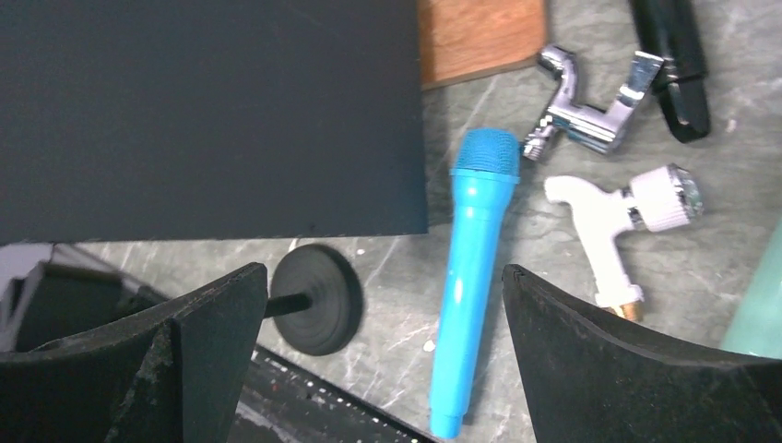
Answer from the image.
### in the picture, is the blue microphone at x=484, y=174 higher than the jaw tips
Yes.

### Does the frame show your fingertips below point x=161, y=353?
No.

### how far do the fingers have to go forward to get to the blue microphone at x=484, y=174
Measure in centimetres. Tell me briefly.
The gripper's remaining advance to be level with the blue microphone at x=484, y=174 is 11.9 centimetres.

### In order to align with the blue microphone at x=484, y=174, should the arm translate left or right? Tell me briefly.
Relative to the gripper, the blue microphone at x=484, y=174 is on the right.

